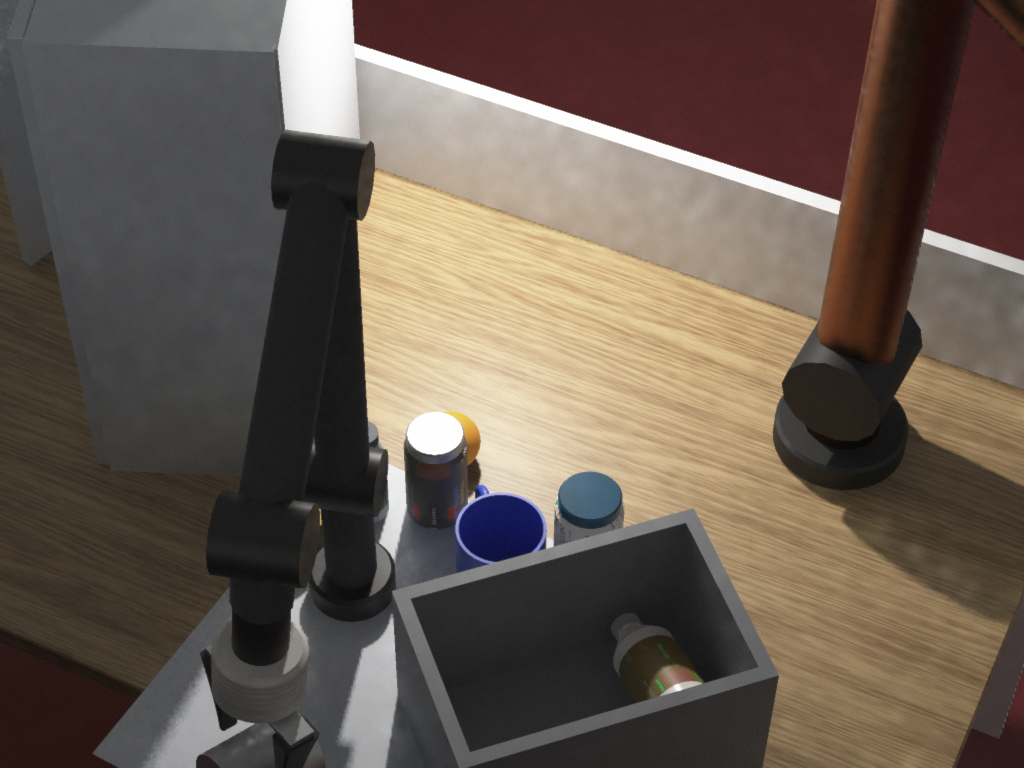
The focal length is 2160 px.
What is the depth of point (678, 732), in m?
1.946
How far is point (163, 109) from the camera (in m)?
1.914
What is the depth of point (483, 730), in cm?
208.6
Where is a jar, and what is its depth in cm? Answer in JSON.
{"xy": [435, 470], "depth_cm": 217.1}
